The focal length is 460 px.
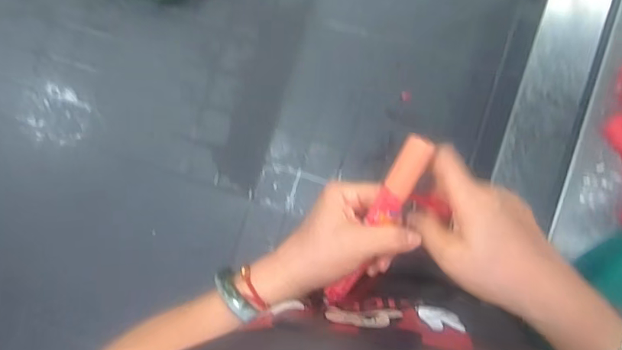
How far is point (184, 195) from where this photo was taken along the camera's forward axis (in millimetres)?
1435

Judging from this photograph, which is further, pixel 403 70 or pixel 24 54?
pixel 24 54

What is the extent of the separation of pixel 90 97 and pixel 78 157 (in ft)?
0.648

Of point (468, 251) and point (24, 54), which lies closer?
point (468, 251)

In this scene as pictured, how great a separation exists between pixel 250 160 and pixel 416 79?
1.820ft

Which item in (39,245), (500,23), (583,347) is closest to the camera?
(583,347)

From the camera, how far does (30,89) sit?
5.100 ft

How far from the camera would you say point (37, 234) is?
4.894 ft

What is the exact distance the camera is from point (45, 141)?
151.7 cm

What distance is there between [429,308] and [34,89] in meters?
1.621

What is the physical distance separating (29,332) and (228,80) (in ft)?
3.296

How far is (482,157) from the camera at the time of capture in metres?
1.308

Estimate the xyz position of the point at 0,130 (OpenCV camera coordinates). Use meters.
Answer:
(-1.034, -0.149, 1.547)

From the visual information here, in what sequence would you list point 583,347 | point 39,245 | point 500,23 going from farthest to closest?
point 39,245
point 500,23
point 583,347

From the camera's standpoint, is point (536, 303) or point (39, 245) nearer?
point (536, 303)

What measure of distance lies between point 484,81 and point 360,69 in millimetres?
356

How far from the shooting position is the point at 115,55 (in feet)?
4.961

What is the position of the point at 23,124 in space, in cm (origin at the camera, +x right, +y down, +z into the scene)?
(-95.2, -16.6, 153.9)

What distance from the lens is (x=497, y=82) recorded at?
132.0 cm

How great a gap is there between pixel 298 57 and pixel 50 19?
0.873 m

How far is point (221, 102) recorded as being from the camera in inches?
56.45

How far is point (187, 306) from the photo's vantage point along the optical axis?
1.249 feet

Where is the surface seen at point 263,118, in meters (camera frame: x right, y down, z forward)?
(-0.144, -0.169, 1.398)
